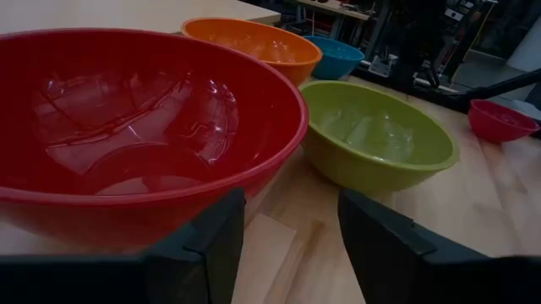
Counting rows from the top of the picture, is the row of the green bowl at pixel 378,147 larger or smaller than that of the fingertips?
smaller

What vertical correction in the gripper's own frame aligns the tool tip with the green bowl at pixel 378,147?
2.4 in down

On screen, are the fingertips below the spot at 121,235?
no

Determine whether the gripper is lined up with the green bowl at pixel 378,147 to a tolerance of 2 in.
no

